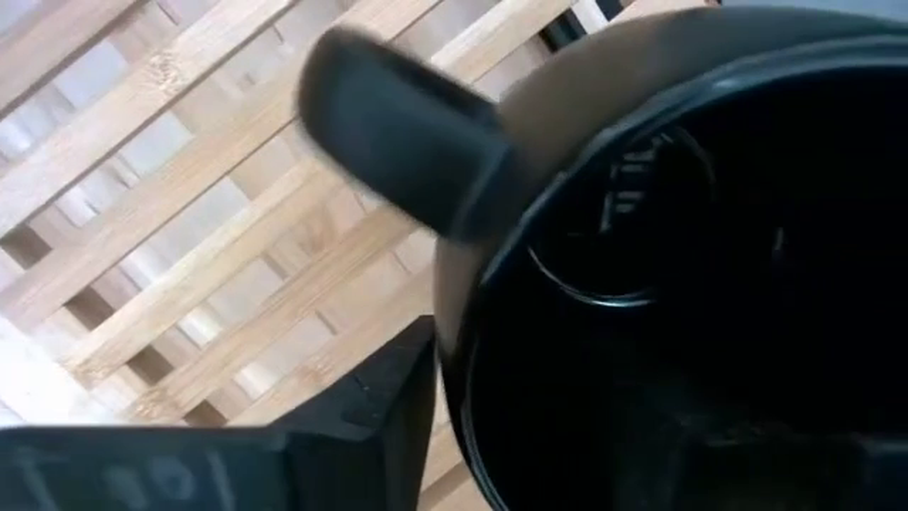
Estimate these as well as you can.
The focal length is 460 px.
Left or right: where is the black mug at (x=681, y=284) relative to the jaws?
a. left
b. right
b. right
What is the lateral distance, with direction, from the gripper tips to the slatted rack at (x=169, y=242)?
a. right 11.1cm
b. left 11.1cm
b. left 11.1cm
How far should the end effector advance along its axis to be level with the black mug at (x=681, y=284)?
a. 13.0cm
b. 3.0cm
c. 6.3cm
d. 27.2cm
b. 3.0cm
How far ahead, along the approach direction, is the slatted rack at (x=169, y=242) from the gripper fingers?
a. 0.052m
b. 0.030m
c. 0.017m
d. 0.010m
a. 0.052m
